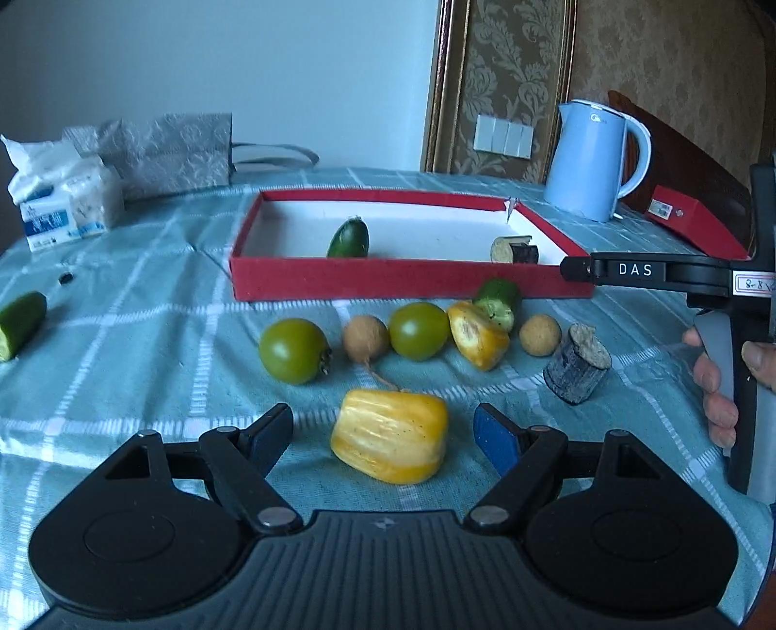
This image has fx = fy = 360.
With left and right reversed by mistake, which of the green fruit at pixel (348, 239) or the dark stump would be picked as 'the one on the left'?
the dark stump
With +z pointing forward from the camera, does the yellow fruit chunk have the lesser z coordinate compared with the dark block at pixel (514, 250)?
yes
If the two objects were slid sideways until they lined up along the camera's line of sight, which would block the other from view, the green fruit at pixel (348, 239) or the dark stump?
the dark stump
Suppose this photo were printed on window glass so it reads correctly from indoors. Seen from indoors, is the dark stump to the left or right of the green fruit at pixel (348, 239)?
right
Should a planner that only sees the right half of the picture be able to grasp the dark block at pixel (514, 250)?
yes
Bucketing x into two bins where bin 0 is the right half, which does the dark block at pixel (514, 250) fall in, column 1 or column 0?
column 0
